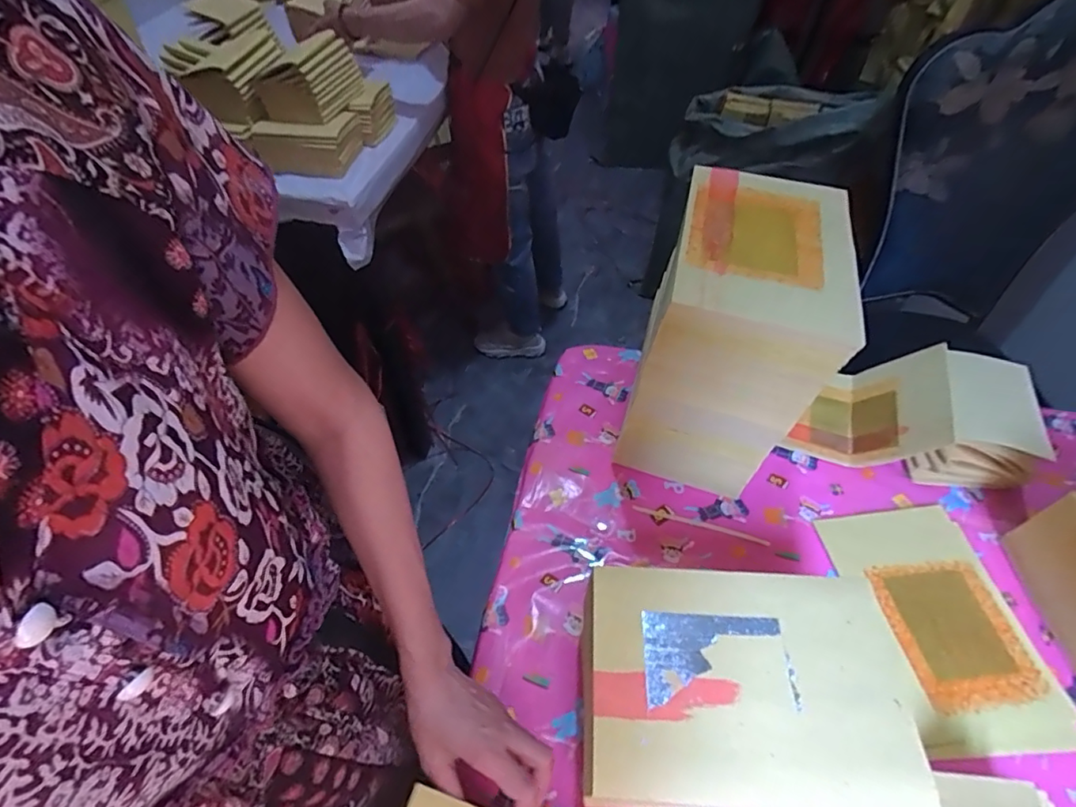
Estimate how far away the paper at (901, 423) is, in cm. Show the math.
Endpoints: (814, 400), (1055, 458)
Physical span ≈ 31.3 cm
Span in pixels = √((1055 - 814)² + (458 - 400)²) = 248 px
Focal length ≈ 550 px
Depth = focal length · physical span / span in pixels = 550 · 31.3 / 248 = 69.4 cm
